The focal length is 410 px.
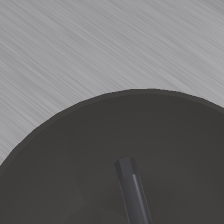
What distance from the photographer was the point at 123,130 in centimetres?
21.0

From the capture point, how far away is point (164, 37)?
0.257m

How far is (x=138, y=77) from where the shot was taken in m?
0.245

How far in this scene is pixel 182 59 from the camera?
24.8 cm

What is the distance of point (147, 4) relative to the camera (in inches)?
10.67

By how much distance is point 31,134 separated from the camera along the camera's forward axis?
19.6cm

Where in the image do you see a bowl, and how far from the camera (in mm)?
(189, 188), 206 mm

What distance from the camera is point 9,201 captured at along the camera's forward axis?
19.2 centimetres
